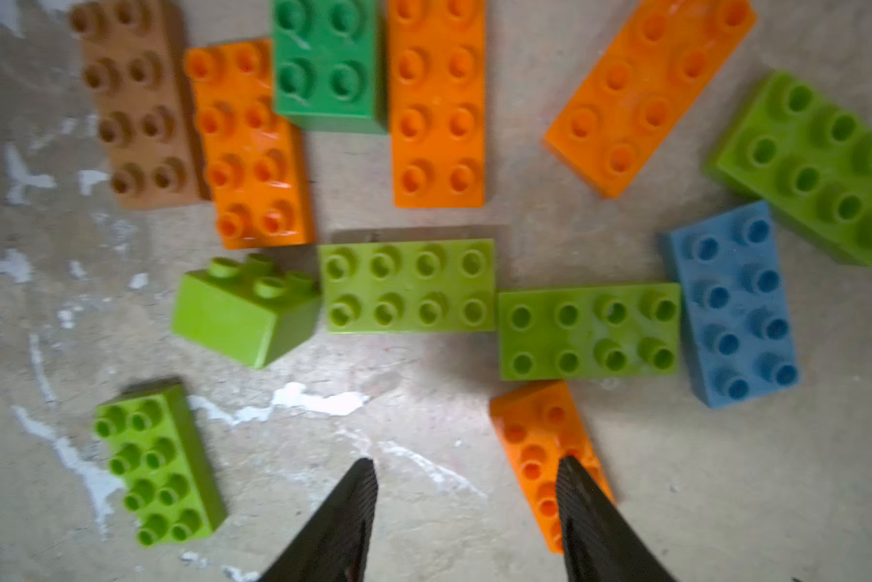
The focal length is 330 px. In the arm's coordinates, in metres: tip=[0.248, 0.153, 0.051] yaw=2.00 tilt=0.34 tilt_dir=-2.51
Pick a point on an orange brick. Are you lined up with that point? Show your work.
Orange brick: at (538, 438)
Where the gripper would land: (472, 406)
Gap right in the image ≈ 0.026 m
Gap up in the image ≈ -0.005 m
Image right, in the arm's axes = (cos(yaw), sin(yaw)) = (cos(2.00), sin(2.00)) = (-0.416, 0.909)
Image up, in the arm's axes = (-sin(yaw), cos(yaw)) = (-0.909, -0.416)
Move = gap right * image right + gap up * image up = 0.026 * (-0.416, 0.909) + (-0.005) * (-0.909, -0.416) = (-0.006, 0.026) m
Goal = tip + move = (0.248, 0.153) + (-0.006, 0.026) = (0.242, 0.179) m
Distance to move = sqrt((-0.006)^2 + 0.026^2) = 0.027 m
Lined up (within 0.02 m)? 0.027 >= 0.02, so no
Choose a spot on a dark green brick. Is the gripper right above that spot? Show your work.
Dark green brick: at (327, 61)
Where the gripper would land: (472, 406)
Gap right in the image ≈ -0.043 m
Gap up in the image ≈ 0.114 m
Image right, in the arm's axes = (cos(yaw), sin(yaw)) = (cos(2.00), sin(2.00)) = (-0.416, 0.909)
Image up, in the arm's axes = (-sin(yaw), cos(yaw)) = (-0.909, -0.416)
Move = gap right * image right + gap up * image up = -0.043 * (-0.416, 0.909) + 0.114 * (-0.909, -0.416) = (-0.086, -0.087) m
Goal = tip + move = (0.248, 0.153) + (-0.086, -0.087) = (0.162, 0.066) m
Distance to move = sqrt((-0.086)^2 + (-0.087)^2) = 0.122 m
Lined up (within 0.02 m)? 0.122 >= 0.02, so no
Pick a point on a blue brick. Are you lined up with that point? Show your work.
Blue brick: at (732, 307)
Where the gripper would land: (472, 406)
Gap right in the image ≈ 0.091 m
Gap up in the image ≈ 0.043 m
Image right, in the arm's axes = (cos(yaw), sin(yaw)) = (cos(2.00), sin(2.00)) = (-0.416, 0.909)
Image up, in the arm's axes = (-sin(yaw), cos(yaw)) = (-0.909, -0.416)
Move = gap right * image right + gap up * image up = 0.091 * (-0.416, 0.909) + 0.043 * (-0.909, -0.416) = (-0.077, 0.065) m
Goal = tip + move = (0.248, 0.153) + (-0.077, 0.065) = (0.171, 0.218) m
Distance to move = sqrt((-0.077)^2 + 0.065^2) = 0.101 m
Lined up (within 0.02 m)? 0.101 >= 0.02, so no
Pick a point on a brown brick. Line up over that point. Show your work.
Brown brick: at (133, 101)
Where the gripper would land: (472, 406)
Gap right in the image ≈ -0.120 m
Gap up in the image ≈ 0.109 m
Image right, in the arm's axes = (cos(yaw), sin(yaw)) = (cos(2.00), sin(2.00)) = (-0.416, 0.909)
Image up, in the arm's axes = (-sin(yaw), cos(yaw)) = (-0.909, -0.416)
Move = gap right * image right + gap up * image up = -0.120 * (-0.416, 0.909) + 0.109 * (-0.909, -0.416) = (-0.049, -0.154) m
Goal = tip + move = (0.248, 0.153) + (-0.049, -0.154) = (0.199, -0.001) m
Distance to move = sqrt((-0.049)^2 + (-0.154)^2) = 0.162 m
Lined up to begin with (within 0.02 m)? 0.162 >= 0.02, so no
